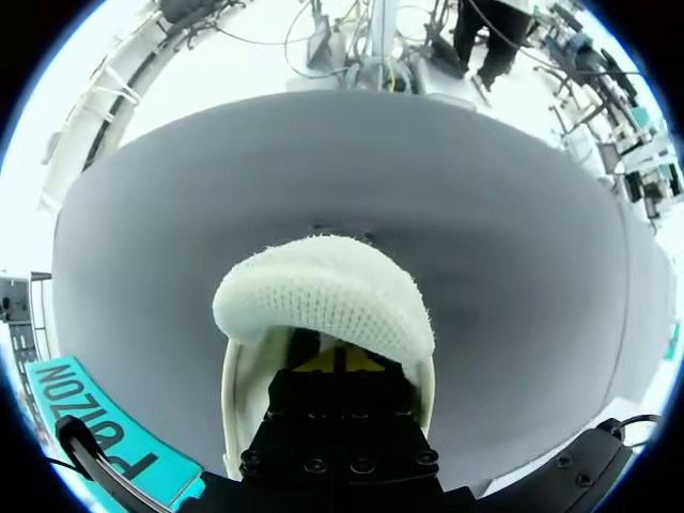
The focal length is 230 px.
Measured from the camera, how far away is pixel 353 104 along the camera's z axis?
161 millimetres

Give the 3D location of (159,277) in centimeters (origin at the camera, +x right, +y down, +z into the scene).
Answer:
(-16.4, 1.4, 15.5)

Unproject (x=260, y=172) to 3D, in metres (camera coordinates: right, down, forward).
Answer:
(-0.063, -0.070, 0.158)

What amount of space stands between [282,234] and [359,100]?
0.135 meters

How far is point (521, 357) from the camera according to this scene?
0.437 feet

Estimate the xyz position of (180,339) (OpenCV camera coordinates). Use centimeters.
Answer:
(-13.8, 6.6, 14.9)

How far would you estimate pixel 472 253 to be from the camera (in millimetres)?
144

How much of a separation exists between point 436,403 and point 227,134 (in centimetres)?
28.8

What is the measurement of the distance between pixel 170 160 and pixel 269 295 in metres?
0.218

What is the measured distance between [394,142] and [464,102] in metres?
0.846

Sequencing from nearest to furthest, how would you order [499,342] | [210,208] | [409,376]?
1. [409,376]
2. [499,342]
3. [210,208]

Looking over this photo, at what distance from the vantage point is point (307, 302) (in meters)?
0.066

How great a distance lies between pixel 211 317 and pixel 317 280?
0.132m

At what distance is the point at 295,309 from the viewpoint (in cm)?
6.8

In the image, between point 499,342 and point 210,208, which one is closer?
point 499,342

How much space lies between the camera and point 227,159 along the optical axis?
0.531 ft

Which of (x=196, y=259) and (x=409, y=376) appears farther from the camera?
(x=196, y=259)

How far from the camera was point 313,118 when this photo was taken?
6.35 inches

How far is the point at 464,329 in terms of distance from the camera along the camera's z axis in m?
0.140

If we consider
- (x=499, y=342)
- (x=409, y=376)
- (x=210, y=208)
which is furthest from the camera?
(x=210, y=208)

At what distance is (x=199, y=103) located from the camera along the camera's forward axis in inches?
41.88

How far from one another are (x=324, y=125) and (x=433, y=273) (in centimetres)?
14.2
